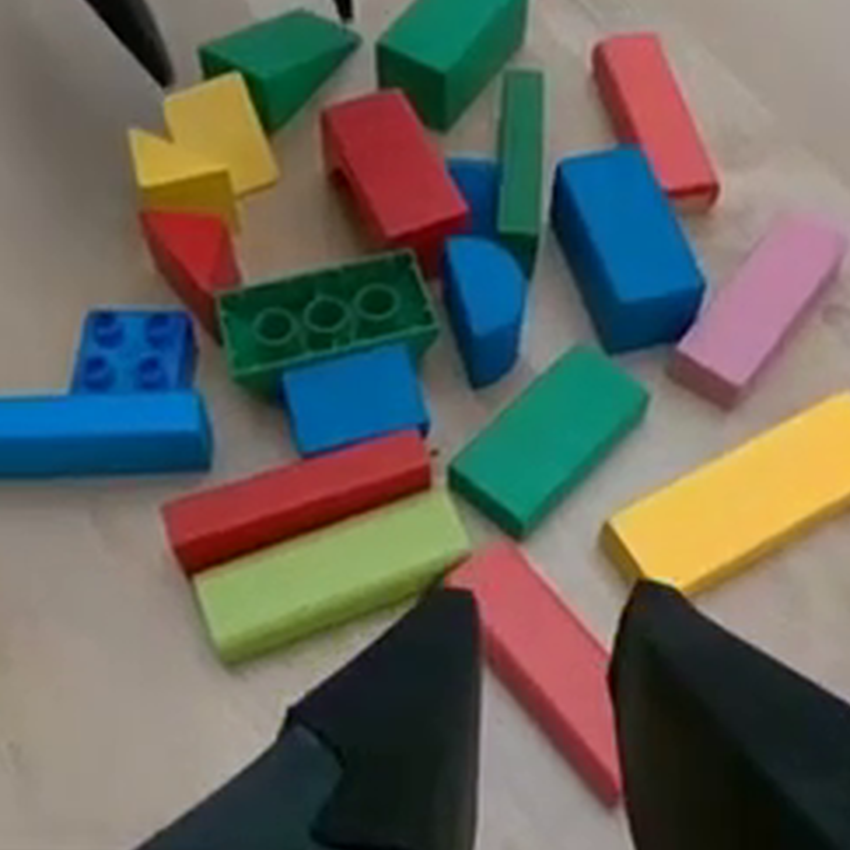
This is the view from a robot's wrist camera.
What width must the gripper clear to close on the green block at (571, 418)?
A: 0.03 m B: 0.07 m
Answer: A
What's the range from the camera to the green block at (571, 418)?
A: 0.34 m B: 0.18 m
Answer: A
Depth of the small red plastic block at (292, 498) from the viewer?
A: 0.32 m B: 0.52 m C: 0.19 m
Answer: A
